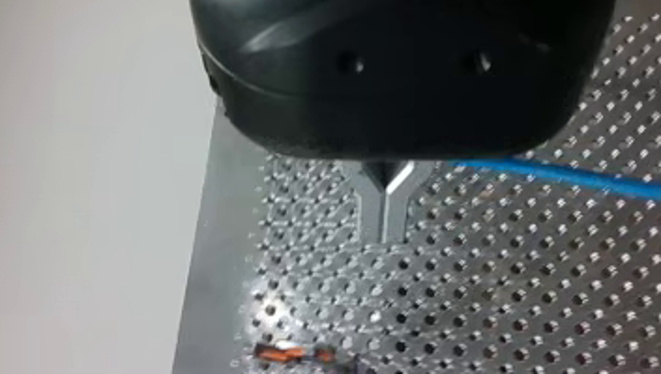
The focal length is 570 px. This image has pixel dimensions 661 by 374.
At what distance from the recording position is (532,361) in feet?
1.239

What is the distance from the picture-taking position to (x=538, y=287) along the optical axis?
39.6 cm

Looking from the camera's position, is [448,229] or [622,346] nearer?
[622,346]

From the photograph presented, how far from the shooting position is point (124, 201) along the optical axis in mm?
498

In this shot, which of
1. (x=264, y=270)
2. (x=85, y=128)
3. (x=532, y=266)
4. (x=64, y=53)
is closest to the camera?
(x=532, y=266)

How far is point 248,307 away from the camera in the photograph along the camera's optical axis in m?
0.433

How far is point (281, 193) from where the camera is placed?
46.0 centimetres

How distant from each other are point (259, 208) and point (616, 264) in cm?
26.7

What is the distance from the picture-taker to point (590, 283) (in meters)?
0.391

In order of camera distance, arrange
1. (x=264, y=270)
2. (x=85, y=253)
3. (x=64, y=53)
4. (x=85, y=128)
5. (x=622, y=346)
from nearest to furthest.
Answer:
(x=622, y=346) < (x=264, y=270) < (x=85, y=253) < (x=85, y=128) < (x=64, y=53)

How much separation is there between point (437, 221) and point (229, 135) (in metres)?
0.194

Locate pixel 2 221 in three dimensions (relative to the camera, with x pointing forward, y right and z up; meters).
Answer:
(0.512, -0.292, -0.031)

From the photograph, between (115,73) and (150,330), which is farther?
(115,73)

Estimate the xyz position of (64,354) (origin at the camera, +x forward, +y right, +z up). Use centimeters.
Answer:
(45.5, -21.1, -13.3)

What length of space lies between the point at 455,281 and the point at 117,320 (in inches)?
10.54

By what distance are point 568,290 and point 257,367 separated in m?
0.227

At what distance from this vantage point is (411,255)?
42.4cm

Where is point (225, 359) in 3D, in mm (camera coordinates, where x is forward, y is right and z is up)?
(421, -78, -129)

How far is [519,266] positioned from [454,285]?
4.8cm

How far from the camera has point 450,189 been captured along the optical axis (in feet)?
1.426

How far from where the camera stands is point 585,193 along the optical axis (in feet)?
1.361

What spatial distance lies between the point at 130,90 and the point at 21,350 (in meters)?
0.246

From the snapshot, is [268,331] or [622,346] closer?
[622,346]
